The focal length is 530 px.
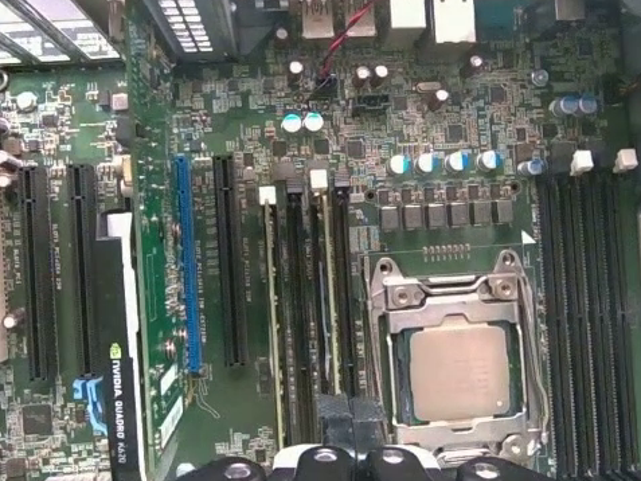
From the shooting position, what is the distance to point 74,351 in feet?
0.75

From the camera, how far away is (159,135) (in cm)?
18.9

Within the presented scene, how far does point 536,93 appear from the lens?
242 millimetres

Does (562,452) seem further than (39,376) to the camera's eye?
Yes

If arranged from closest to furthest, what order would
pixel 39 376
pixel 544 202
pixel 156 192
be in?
pixel 156 192, pixel 39 376, pixel 544 202

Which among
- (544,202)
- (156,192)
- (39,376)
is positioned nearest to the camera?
(156,192)

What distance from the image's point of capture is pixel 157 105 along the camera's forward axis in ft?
0.62

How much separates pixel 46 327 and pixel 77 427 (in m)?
0.05

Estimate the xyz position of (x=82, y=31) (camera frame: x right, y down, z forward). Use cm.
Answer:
(-9.0, -7.9, 19.5)

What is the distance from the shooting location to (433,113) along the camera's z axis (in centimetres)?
23.9

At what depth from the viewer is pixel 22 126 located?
0.739 feet

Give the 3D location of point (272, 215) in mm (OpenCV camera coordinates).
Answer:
(-20, -11, 224)

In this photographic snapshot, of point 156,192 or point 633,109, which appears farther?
point 633,109

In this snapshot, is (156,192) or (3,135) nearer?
(156,192)

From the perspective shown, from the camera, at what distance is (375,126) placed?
237 millimetres

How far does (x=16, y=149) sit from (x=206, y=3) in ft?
0.37

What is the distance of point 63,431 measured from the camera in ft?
0.75

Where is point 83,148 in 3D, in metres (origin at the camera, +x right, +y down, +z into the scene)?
(-0.103, -0.040, 0.228)

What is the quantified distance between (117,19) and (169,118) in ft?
0.17

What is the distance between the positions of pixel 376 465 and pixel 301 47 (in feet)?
0.58

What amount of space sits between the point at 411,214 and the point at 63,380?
6.55 inches

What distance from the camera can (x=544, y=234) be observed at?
0.24m

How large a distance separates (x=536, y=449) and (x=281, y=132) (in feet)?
0.59
